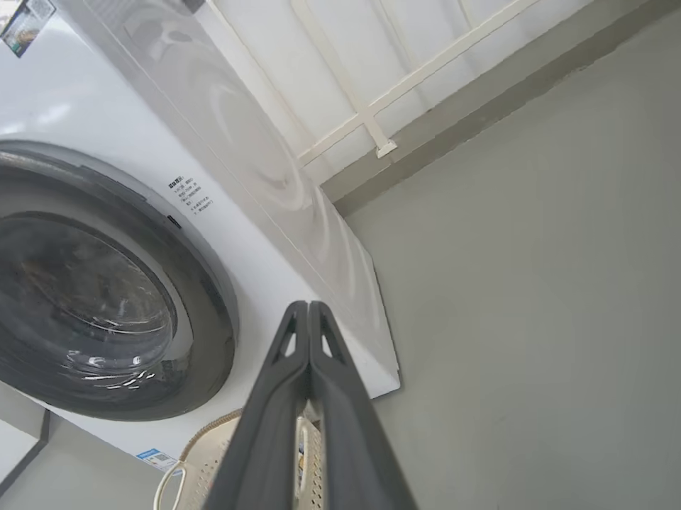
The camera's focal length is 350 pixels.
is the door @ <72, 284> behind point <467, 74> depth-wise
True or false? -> false
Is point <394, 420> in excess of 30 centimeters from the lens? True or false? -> true
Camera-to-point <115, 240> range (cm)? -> 36.5 centimeters
